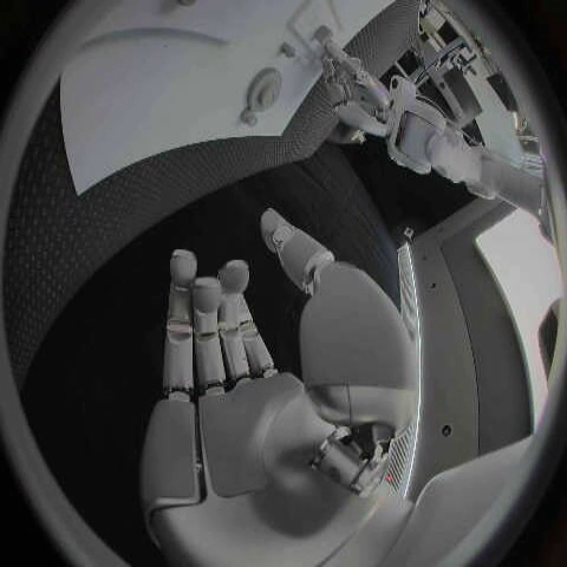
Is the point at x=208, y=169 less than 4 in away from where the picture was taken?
No.

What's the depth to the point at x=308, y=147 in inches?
22.6

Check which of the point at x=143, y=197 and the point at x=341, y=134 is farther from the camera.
point at x=341, y=134

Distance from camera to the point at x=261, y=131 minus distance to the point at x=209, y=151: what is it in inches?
2.3

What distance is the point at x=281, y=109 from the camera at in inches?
9.6

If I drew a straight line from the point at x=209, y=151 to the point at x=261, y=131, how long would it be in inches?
4.8

